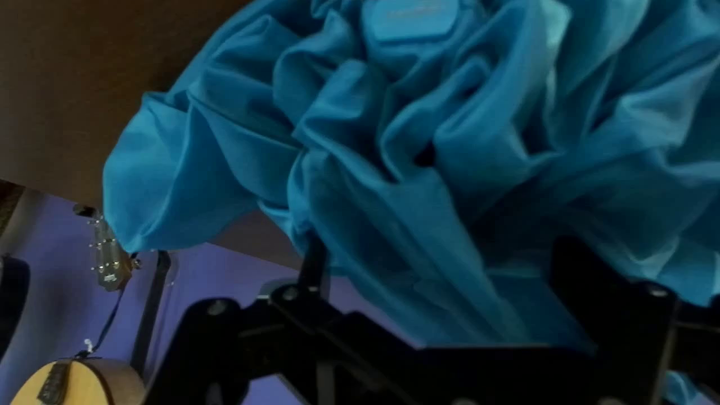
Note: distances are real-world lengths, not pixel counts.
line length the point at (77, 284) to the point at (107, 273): 244 millimeters
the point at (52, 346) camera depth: 776 millimeters
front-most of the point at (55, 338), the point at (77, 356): the point at (77, 356)
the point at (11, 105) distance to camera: 196 millimeters
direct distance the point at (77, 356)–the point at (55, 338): 230 millimeters
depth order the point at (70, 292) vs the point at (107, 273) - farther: the point at (70, 292)
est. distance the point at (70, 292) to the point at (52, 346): 104 millimeters
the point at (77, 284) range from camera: 820 millimeters
